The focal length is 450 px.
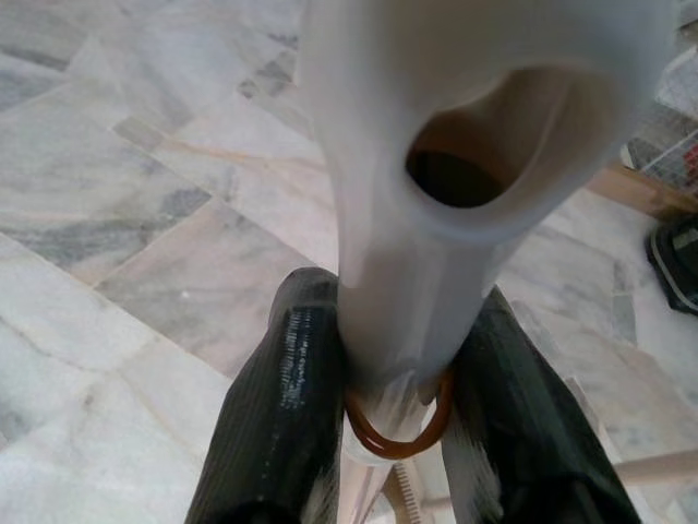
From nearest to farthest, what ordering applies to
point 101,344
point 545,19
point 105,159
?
point 545,19 < point 101,344 < point 105,159

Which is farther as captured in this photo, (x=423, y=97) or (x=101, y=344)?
(x=101, y=344)

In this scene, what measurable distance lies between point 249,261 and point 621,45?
897 millimetres

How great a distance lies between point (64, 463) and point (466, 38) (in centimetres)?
81.1

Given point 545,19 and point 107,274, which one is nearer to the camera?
point 545,19

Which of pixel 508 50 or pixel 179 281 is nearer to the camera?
pixel 508 50

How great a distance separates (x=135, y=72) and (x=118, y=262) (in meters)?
0.505

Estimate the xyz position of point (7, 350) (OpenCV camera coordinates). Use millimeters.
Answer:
(-546, 139, 698)

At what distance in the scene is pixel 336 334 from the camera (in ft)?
0.234

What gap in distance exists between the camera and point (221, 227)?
930mm

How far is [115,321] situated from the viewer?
2.538 feet

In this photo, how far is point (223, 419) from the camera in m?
0.062

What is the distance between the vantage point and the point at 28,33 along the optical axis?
0.988m

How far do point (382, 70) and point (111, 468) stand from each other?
79.0cm

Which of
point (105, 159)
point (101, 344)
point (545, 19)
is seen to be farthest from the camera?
point (105, 159)

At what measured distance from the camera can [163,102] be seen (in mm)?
1029

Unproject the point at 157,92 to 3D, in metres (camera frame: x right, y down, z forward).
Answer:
(-0.459, -0.400, 1.037)

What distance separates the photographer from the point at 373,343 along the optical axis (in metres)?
0.066

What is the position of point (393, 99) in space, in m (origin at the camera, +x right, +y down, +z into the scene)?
(0.005, -0.021, 0.057)

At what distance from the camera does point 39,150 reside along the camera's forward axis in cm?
87.5

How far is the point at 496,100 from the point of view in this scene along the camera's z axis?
6.1cm

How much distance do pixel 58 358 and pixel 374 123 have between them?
0.831m

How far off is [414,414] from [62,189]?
982 millimetres
